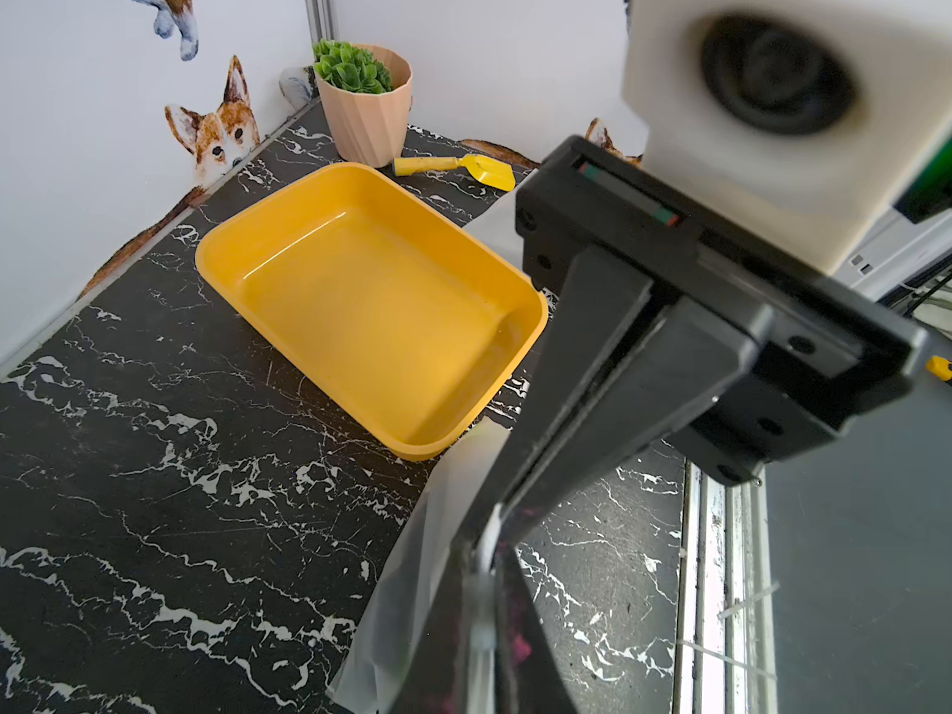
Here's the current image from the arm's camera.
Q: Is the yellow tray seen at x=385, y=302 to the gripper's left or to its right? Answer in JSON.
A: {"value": "left"}
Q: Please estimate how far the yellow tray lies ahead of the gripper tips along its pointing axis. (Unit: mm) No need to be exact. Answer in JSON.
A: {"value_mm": 418}
